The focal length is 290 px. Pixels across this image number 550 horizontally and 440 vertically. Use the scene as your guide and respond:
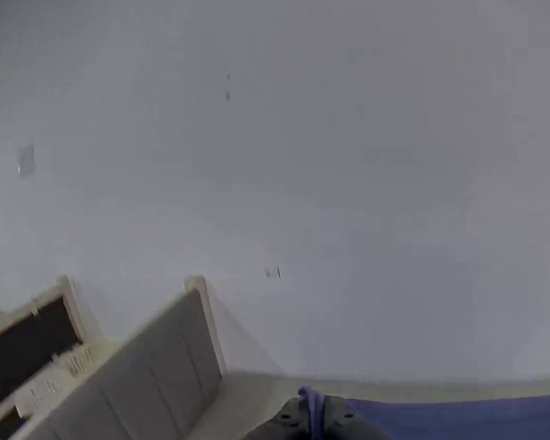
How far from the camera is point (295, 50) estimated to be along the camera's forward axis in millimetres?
744

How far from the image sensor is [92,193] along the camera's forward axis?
3.621ft

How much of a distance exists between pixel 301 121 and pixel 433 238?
1.574ft

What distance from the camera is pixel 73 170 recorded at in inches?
44.24

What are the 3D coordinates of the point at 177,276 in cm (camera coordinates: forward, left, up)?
(103.1, 36.3, -19.4)

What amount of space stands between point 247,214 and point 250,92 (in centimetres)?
36.2

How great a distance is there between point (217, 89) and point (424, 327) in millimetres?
959

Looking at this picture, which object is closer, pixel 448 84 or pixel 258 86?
pixel 448 84

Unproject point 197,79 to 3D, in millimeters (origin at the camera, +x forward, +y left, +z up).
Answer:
(855, 248, 448)

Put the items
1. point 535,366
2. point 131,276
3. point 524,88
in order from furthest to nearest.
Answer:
point 131,276 → point 535,366 → point 524,88

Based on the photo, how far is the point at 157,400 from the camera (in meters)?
0.648

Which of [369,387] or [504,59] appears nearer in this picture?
[504,59]

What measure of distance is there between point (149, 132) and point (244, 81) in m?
0.376

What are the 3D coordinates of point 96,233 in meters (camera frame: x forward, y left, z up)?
(1.142, 0.780, -0.024)

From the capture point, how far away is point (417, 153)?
69.6cm

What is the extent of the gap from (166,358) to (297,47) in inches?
36.84

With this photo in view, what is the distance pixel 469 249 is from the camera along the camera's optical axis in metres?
0.686

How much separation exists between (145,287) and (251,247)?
52.3 centimetres

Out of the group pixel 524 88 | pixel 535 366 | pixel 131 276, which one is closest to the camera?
pixel 524 88

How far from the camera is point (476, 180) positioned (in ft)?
2.136

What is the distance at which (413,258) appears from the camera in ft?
2.451

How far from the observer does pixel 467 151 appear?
646mm

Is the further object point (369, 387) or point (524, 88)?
point (369, 387)
